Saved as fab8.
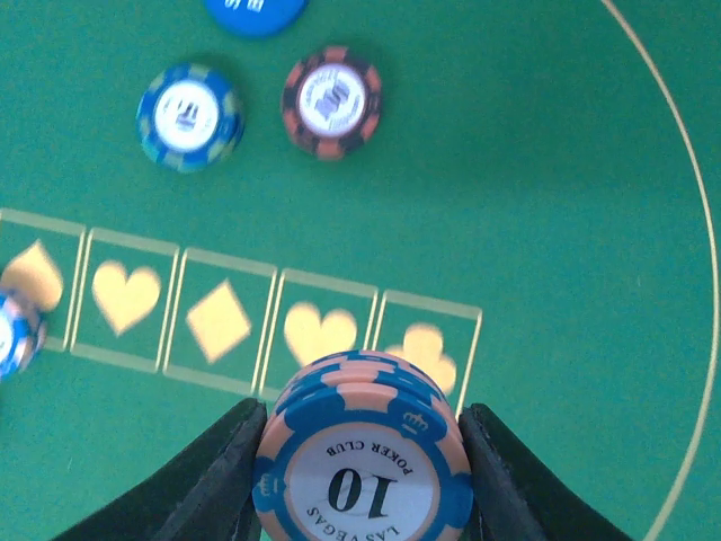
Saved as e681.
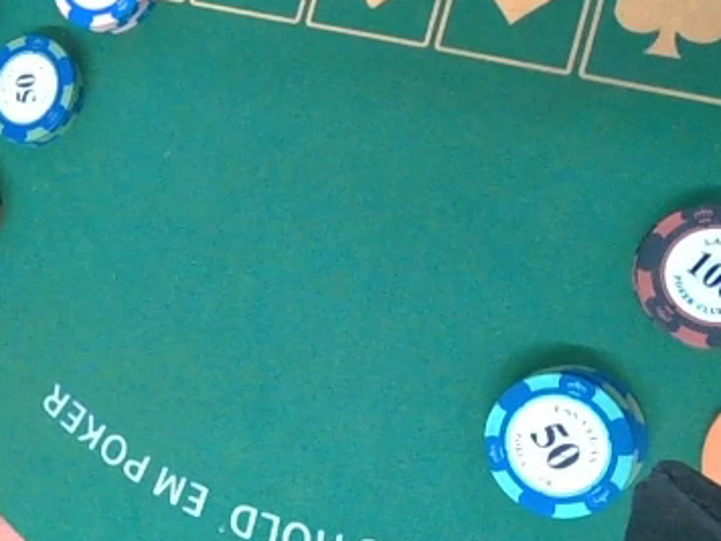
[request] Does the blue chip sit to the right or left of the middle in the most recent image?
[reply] right
